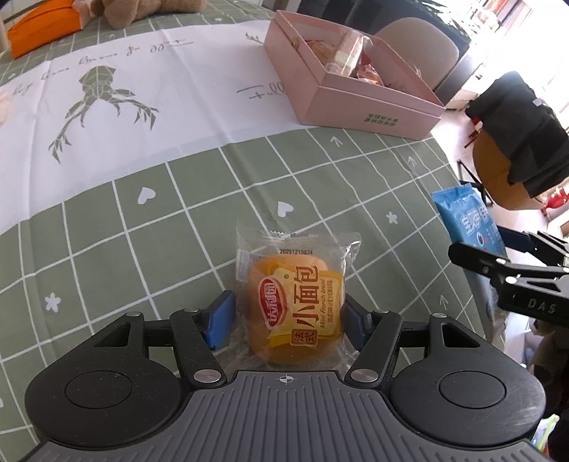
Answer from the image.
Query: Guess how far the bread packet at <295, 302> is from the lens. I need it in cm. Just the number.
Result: 12.2
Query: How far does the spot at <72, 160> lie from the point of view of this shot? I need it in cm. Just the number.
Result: 16.9
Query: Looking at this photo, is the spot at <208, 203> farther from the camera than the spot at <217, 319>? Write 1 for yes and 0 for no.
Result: 1
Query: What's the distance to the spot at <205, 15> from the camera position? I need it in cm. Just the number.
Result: 35.2
